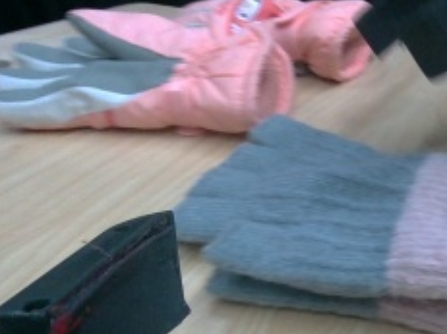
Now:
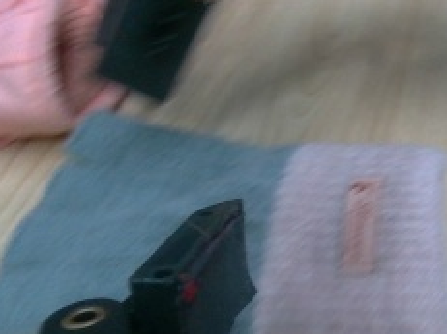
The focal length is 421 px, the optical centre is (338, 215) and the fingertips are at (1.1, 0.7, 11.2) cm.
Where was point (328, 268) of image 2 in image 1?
out of view
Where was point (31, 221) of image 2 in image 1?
[216, 172]
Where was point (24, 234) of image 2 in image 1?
[208, 179]
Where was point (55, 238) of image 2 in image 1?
[233, 182]
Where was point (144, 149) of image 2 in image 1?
[310, 142]
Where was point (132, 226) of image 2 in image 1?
[296, 179]
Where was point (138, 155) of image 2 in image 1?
[304, 145]
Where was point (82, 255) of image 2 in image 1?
[254, 193]
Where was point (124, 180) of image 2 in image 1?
[292, 157]
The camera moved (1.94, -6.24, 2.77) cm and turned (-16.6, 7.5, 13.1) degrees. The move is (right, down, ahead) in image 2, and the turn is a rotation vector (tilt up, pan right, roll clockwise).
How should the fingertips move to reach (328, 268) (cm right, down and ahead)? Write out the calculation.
Match in image 1: out of view, so can't triangulate
Estimated depth ≈ 12.2 cm
Right of the camera = (x − centre x) × depth ÷ focal length = (328 − 338) × 12.2 ÷ 421 = -0.3 cm
Down from the camera = (y − centre y) × depth ÷ focal length = (268 − 215) × 12.2 ÷ 421 = 1.5 cm
Offset = (right, down, depth) − fingertips = (-0.3, 1.5, 12.2) − (1.1, 0.7, 11.2) = (-1.4, 0.8, 1.0) cm
Between the fingers? maybe
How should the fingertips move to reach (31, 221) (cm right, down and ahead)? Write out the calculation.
Match in image 1: (216, 172)
Lens distortion: small
Corrected for the turn = (216, 172) rotated by (16.6, -7.5, -13.1) degrees = (120, 77)
Disparity in y = 77 − 221 = -144 px
Pixels from centre = 77 − 215 = -138 px
Depth = (focal length × move down − pixels from centre × move ahead) ÷ disparity = (421 × (-6.24) − (-138) × 2.77) ÷ (-144) = (-2627.04 − (-382.26)) ÷ (-144) = -2244.78 ÷ (-144) = 15.6 cm
Right of the camera = (x − centre x) × depth ÷ focal length = (31 − 338) × 15.6 ÷ 421 = -11.4 cm
Down from the camera = (y − centre y) × depth ÷ focal length = (221 − 215) × 15.6 ÷ 421 = 0.2 cm
Offset = (right, down, depth) − fingertips = (-11.4, 0.2, 15.6) − (1.1, 0.7, 11.2) = (-12.5, -0.5, 4.4) cm
Between the fingers? no
